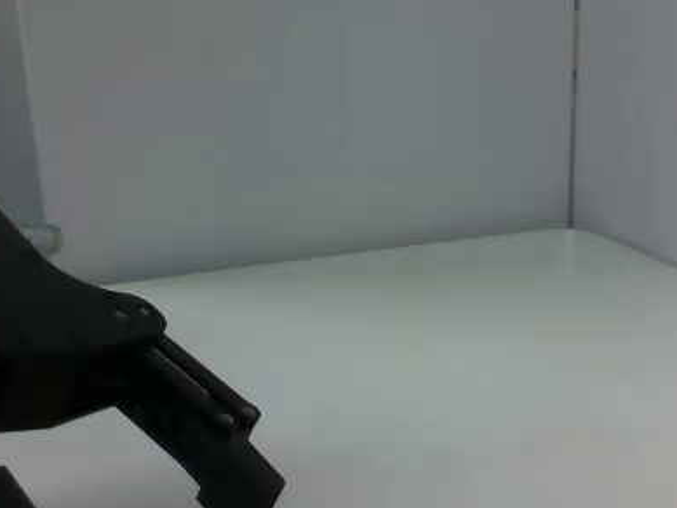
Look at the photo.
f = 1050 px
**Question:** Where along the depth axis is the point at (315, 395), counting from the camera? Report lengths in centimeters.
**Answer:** 58.3

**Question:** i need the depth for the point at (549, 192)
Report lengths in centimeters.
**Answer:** 90.4

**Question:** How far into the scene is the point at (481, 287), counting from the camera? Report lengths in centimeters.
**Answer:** 75.4

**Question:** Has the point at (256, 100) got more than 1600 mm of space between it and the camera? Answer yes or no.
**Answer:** No

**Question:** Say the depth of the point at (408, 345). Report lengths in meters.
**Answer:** 0.653

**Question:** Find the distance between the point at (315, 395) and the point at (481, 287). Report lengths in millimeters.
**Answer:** 213

